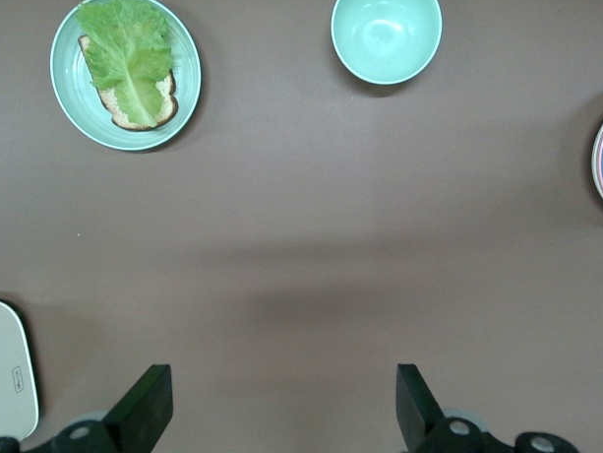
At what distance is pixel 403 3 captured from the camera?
0.483 m

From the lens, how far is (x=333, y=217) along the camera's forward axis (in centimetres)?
54.6

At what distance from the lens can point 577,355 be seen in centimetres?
56.7

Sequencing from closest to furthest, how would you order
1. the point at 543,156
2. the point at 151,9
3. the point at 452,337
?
the point at 151,9, the point at 543,156, the point at 452,337

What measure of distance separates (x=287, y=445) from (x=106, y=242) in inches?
16.70

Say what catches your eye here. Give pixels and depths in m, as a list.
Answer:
- pink plate [596,165]: 0.498 m

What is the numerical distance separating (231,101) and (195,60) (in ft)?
0.226

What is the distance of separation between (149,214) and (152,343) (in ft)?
0.656

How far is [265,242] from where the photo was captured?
55.5 centimetres

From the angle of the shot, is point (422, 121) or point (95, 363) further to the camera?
point (95, 363)

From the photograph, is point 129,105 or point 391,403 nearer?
point 129,105

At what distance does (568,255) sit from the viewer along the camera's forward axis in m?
0.545

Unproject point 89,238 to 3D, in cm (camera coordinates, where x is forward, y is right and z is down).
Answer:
(56.5, -31.3, 1.8)

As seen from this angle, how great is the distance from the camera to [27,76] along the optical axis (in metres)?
0.532

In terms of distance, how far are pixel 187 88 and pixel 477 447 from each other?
53.1 cm

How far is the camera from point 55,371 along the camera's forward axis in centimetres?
60.1

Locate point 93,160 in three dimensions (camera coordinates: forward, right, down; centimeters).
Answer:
(54.7, -29.6, -9.5)

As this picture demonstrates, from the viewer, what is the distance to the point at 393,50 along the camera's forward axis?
502mm
